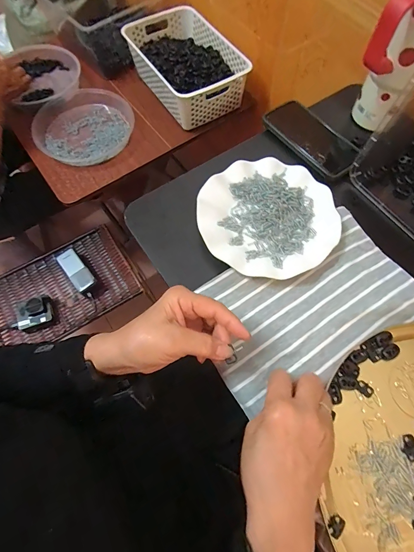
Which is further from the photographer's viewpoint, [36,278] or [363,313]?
[36,278]

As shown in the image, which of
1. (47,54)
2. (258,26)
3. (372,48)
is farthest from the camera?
(47,54)

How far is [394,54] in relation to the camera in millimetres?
382

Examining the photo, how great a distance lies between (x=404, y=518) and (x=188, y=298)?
29.4cm

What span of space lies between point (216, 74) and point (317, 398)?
786mm

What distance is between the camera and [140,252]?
1233 millimetres

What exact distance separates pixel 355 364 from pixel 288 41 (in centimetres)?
69.3

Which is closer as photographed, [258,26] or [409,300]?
[409,300]

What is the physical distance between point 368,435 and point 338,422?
3.2 centimetres

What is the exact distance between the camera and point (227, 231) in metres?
0.414

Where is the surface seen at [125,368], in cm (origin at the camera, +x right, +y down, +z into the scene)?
(-7.8, 8.9, 30.7)

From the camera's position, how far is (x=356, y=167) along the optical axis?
1.445 feet

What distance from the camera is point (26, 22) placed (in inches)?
45.08

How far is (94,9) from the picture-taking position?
3.551 feet

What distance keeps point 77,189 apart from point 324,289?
1.922 ft

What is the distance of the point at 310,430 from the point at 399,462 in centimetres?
13.7

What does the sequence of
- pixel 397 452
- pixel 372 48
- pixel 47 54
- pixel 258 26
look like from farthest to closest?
pixel 47 54 > pixel 258 26 > pixel 372 48 > pixel 397 452

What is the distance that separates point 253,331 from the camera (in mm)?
373

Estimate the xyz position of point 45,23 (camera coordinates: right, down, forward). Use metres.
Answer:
(-0.585, -0.914, 1.094)

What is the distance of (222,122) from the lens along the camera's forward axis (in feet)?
2.642

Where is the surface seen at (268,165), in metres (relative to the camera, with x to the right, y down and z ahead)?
(0.090, -0.163, 0.441)

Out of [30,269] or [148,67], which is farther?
[30,269]

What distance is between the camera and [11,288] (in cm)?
88.0
